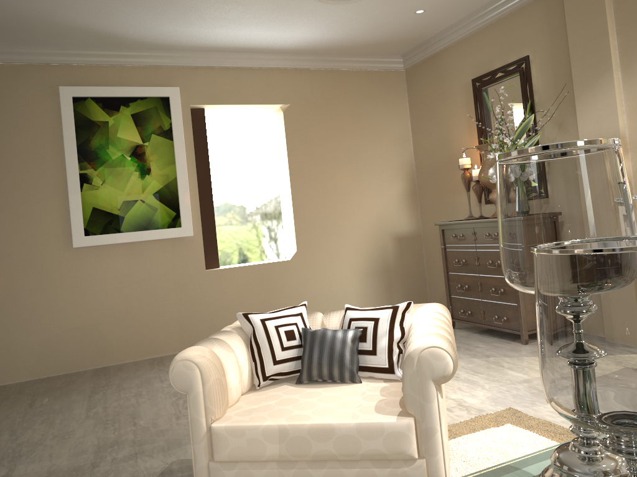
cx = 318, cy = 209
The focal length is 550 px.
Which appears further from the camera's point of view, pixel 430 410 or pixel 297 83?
pixel 297 83

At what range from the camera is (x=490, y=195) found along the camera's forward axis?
3937 mm

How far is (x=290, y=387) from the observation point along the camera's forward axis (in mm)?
1828

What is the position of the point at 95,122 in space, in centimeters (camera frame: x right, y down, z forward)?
(-166, -64, 410)

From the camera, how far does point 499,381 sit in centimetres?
279

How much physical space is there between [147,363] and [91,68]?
7.36 feet

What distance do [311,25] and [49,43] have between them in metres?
1.90

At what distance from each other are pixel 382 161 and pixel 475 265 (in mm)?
1573

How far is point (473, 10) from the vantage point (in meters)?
4.22

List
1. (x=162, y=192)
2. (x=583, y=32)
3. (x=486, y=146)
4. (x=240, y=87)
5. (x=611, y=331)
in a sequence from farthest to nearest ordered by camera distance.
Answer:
(x=240, y=87), (x=162, y=192), (x=486, y=146), (x=583, y=32), (x=611, y=331)

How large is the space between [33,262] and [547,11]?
3.93 m

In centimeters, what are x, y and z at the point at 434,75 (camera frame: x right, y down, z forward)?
(102, -117, 483)

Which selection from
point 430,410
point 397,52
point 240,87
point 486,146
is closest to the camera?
point 430,410

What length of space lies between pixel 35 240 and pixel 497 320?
3.27m

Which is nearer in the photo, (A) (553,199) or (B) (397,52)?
(A) (553,199)

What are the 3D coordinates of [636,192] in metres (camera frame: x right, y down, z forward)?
(1.83, -0.09, 3.17)

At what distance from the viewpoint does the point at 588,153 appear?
1.01 m

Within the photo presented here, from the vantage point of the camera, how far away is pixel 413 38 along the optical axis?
4731mm

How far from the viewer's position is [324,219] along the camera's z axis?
4819 mm

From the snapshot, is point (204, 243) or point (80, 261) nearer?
point (80, 261)

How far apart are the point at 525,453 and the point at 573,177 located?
52.2 inches

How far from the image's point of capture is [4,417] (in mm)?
3041

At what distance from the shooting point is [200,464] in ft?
5.26
